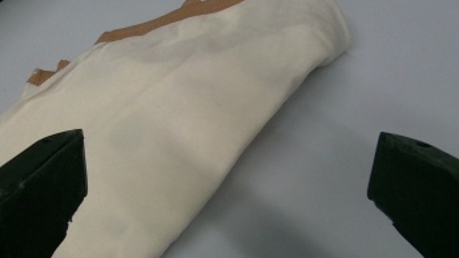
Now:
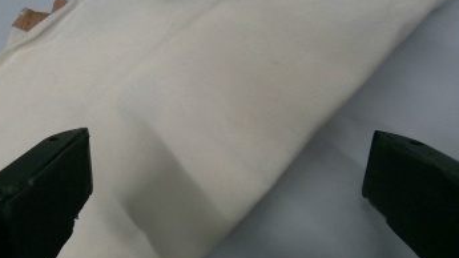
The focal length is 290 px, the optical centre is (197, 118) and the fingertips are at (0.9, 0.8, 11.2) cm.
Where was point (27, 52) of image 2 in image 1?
[38, 101]
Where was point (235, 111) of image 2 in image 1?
[193, 138]
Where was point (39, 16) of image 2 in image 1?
[47, 74]
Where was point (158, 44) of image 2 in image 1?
[139, 93]
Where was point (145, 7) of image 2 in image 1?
[129, 66]
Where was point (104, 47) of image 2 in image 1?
[98, 96]
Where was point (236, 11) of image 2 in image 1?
[193, 69]
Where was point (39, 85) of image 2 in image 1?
[48, 126]
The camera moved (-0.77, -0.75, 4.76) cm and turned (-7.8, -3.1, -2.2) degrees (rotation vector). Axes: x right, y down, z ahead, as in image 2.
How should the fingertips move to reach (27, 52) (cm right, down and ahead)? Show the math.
In image 1: (38, 101)
Lens distortion: small
With the camera's turn undone = (38, 101) rotated by (7.8, 3.1, 2.2) degrees = (57, 56)
Disparity in x = 57 − 27 = 30 px
Pixels from centre = 57 − 197 = -140 px
Depth = (focal length × move right − pixels from centre × move ahead) / disparity = (290 × (-0.77) − (-140) × 4.76) / 30 = (-223.3 − (-666.4)) / 30 = 443.1 / 30 = 14.8 cm
Right of the camera = (x − centre x) × depth / focal length = (27 − 197) × 14.8 / 290 = -8.7 cm
Down from the camera = (y − centre y) × depth / focal length = (52 − 118) × 14.8 / 290 = -3.4 cm
Offset = (right, down, depth) − fingertips = (-8.7, -3.4, 14.8) − (0.9, 0.8, 11.2) = (-9.6, -4.2, 3.6) cm
Between the fingers? no
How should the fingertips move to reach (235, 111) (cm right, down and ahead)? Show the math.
In image 1: (193, 138)
Lens distortion: small
With the camera's turn undone = (193, 138) rotated by (7.8, 3.1, 2.2) degrees = (209, 99)
Disparity in x = 209 − 235 = -26 px
Pixels from centre = 209 − 197 = 12 px
Depth = (focal length × move right − pixels from centre × move ahead) / disparity = (290 × (-0.77) − 12 × 4.76) / (-26) = (-223.3 − 57.12) / (-26) = -280.42 / (-26) = 10.8 cm
Right of the camera = (x − centre x) × depth / focal length = (235 − 197) × 10.8 / 290 = 1.4 cm
Down from the camera = (y − centre y) × depth / focal length = (111 − 118) × 10.8 / 290 = -0.3 cm
Offset = (right, down, depth) − fingertips = (1.4, -0.3, 10.8) − (0.9, 0.8, 11.2) = (0.5, -1.1, -0.4) cm
Between the fingers? maybe
